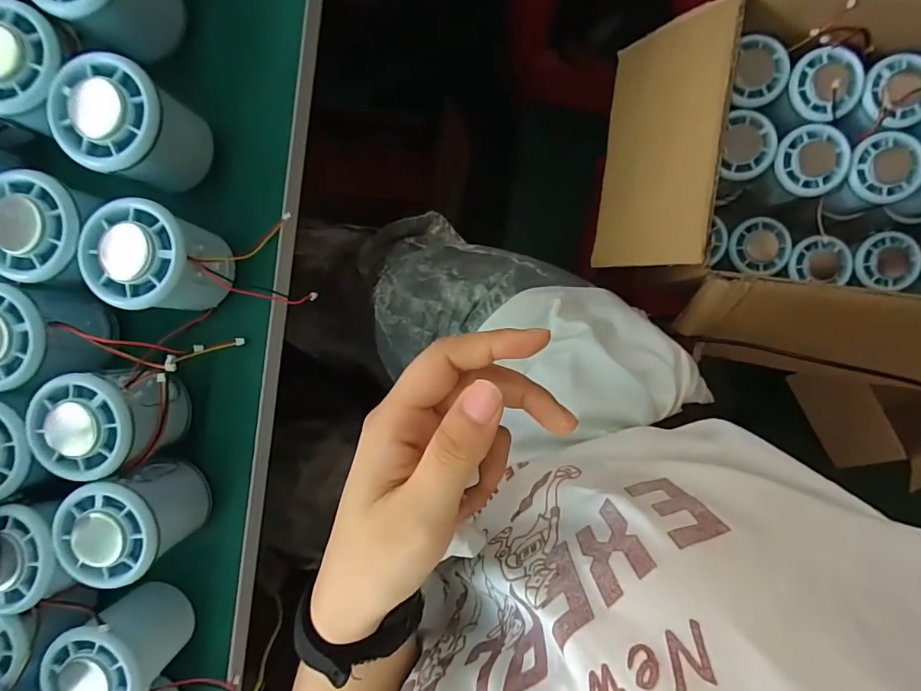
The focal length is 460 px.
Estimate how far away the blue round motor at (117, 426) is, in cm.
26.3
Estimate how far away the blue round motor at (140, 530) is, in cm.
26.7
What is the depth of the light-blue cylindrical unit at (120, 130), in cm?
25.6
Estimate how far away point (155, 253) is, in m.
0.232
